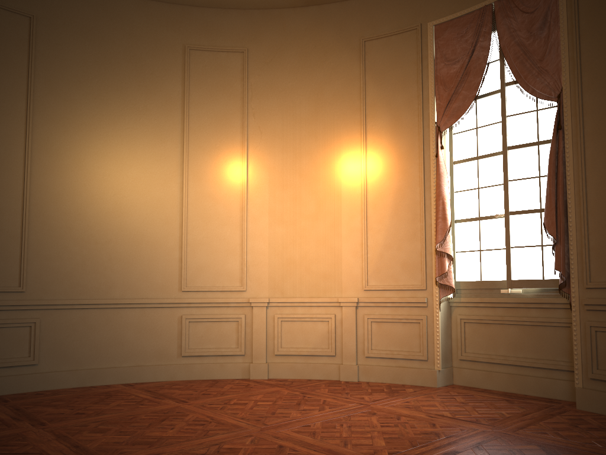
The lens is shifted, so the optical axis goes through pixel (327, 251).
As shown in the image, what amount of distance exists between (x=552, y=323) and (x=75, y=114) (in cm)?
517

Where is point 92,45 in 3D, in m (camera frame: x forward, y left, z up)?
(5.65, 2.53, 2.22)

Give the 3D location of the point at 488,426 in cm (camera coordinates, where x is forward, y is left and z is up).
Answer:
(370, -114, -123)

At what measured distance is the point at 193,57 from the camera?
6040 mm

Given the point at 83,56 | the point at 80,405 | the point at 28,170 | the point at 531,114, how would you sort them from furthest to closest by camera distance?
the point at 83,56, the point at 28,170, the point at 531,114, the point at 80,405

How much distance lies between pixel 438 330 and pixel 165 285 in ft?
9.72

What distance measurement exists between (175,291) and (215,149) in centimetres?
168

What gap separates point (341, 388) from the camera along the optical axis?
17.0 feet

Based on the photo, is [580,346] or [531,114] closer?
[580,346]

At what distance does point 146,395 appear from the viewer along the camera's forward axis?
489 centimetres

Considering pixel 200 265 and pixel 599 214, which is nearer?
pixel 599 214

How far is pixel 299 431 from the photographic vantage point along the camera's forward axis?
3603 mm

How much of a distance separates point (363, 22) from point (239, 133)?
73.7 inches

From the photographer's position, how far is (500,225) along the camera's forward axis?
16.8 feet

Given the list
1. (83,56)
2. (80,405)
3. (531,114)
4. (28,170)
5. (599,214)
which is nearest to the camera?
(599,214)

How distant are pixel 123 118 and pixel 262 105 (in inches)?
60.4

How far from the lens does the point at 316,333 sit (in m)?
5.80

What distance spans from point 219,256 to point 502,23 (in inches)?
148

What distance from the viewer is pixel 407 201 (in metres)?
5.53

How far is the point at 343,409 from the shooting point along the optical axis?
427cm

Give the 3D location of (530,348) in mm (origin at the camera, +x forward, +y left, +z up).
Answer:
(4836, -1873, -892)

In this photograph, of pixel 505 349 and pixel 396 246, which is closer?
pixel 505 349

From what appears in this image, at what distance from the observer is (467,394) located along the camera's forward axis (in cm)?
483
